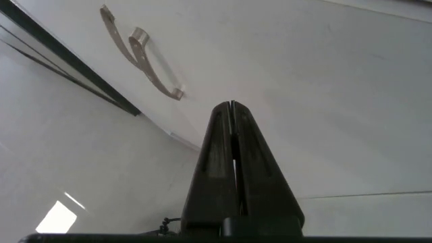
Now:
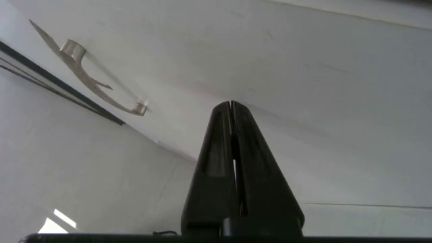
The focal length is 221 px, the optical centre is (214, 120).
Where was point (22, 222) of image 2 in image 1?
[36, 204]
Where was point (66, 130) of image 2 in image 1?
[81, 119]
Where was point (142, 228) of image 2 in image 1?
[150, 216]
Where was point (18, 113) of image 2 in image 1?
[36, 100]
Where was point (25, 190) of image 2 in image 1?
[39, 174]
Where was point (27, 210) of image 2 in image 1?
[41, 193]
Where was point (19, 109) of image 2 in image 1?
[36, 96]
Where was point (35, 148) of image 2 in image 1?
[50, 135]
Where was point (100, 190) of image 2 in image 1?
[112, 177]
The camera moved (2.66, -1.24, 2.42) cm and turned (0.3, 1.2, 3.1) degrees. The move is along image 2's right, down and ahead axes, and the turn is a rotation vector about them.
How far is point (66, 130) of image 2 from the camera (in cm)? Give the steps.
Same point in image 1: (81, 119)
Lens distortion: small
Without the rotation = (81, 119) rotated by (-0.3, -1.2, -3.1) degrees = (75, 128)
Disparity in x = 75 - 66 = 9 px, too small to triangulate
Depth by eye ≈ 104.4 cm
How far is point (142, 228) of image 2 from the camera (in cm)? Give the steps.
Same point in image 1: (150, 216)
Lens distortion: small
Without the rotation = (150, 216) rotated by (-0.3, -1.2, -3.1) degrees = (150, 221)
Disparity in x = 150 - 142 = 8 px, too small to triangulate
Depth by eye ≈ 85.7 cm
